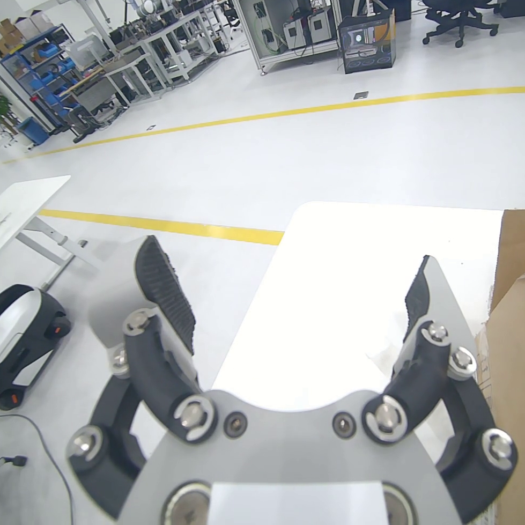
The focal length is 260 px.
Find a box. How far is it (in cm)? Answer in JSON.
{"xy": [368, 38], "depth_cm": 225.9}
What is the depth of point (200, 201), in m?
1.92
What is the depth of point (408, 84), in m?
2.07
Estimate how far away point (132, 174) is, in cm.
255.8
